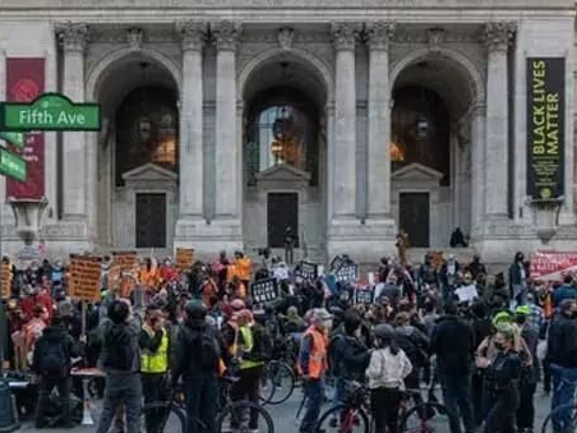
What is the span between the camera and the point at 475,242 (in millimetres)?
42804

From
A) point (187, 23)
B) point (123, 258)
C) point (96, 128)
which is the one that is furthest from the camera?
point (187, 23)

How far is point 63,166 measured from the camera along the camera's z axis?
138 ft

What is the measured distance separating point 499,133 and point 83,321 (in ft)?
89.9

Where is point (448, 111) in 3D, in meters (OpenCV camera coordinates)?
(7.75, -5.07, 49.57)

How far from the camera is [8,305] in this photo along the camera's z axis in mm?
17412

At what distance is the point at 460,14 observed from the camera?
41.7m

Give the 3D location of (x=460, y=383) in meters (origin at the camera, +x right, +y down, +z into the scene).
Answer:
(2.38, 2.32, 14.36)

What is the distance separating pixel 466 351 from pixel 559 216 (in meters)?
28.7

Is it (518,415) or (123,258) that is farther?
(123,258)

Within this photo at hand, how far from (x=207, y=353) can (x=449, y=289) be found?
16.9m

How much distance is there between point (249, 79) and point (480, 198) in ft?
37.2

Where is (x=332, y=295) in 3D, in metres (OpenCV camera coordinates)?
(1.10, 1.98, 25.85)

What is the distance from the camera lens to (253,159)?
49260 millimetres

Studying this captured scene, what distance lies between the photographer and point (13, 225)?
1623 inches

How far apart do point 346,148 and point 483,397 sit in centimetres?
2842

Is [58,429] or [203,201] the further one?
[203,201]

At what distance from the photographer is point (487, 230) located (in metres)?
41.8

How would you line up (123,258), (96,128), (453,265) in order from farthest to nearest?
1. (453,265)
2. (123,258)
3. (96,128)

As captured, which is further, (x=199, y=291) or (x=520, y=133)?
(x=520, y=133)

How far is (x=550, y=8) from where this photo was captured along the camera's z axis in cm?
4178

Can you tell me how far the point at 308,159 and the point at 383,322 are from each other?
112 feet

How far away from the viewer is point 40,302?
18.2 metres
